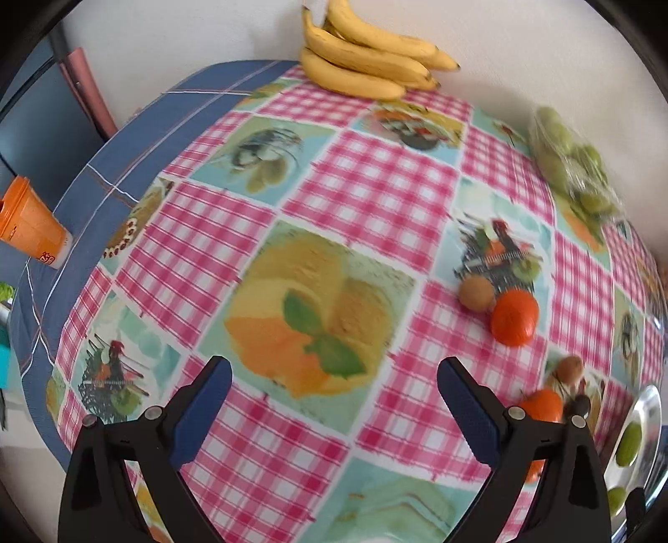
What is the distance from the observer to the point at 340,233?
0.623 ft

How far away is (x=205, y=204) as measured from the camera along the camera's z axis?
0.20 meters

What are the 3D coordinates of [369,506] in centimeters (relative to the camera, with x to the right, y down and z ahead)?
(2.3, 14.1, 11.9)

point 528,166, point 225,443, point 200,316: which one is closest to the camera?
point 225,443

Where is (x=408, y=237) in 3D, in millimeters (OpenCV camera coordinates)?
(59, -38, 189)

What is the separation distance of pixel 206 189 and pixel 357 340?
19.3 cm

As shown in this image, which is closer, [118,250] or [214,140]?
[118,250]

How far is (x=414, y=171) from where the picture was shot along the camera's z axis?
0.21 meters

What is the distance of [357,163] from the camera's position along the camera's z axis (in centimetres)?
21.7

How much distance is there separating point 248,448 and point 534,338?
227mm

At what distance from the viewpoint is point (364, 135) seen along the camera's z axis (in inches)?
9.15

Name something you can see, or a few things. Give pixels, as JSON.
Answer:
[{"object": "orange cup", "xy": [29, 223]}]

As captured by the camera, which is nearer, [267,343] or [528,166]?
[267,343]

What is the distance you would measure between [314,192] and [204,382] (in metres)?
0.17

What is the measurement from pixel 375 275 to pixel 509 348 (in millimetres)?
119

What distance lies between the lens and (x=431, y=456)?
13.1 cm

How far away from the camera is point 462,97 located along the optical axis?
0.921ft

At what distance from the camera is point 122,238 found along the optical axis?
0.20 metres
